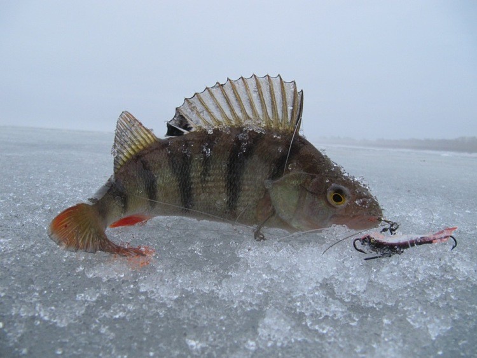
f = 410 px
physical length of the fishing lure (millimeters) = 62
